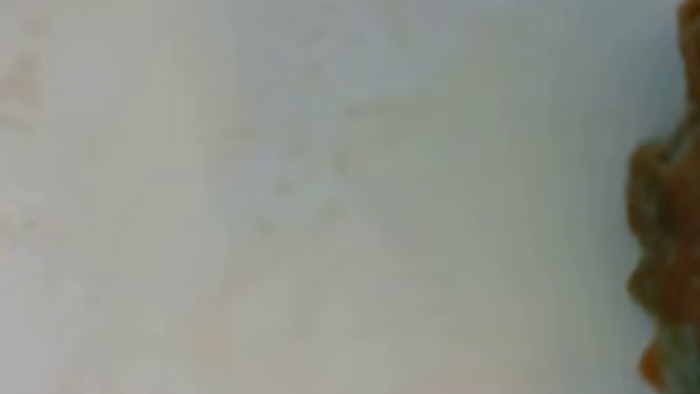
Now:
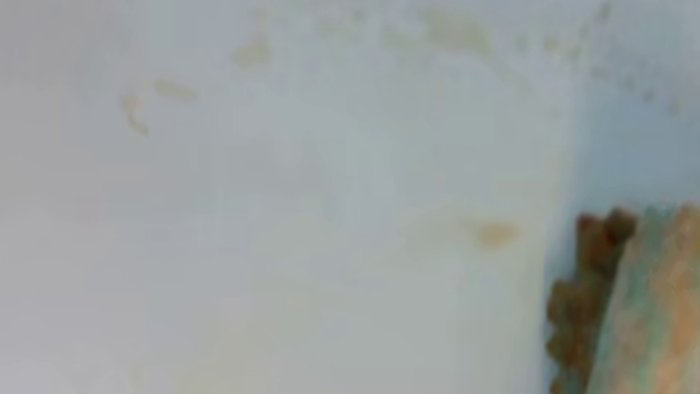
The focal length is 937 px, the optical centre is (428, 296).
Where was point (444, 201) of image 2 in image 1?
out of view
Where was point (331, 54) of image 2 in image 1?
out of view
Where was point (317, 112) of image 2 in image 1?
out of view
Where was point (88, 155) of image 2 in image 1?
out of view
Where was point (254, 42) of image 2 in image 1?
out of view
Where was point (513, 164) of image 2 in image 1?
out of view
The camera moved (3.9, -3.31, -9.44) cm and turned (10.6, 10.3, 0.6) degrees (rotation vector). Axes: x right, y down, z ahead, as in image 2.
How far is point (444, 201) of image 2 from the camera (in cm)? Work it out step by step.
Match in image 1: out of view, so can't triangulate
Estimated depth ≈ 25.4 cm
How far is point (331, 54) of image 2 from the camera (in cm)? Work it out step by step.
Match in image 1: out of view, so can't triangulate
Estimated depth ≈ 25.8 cm
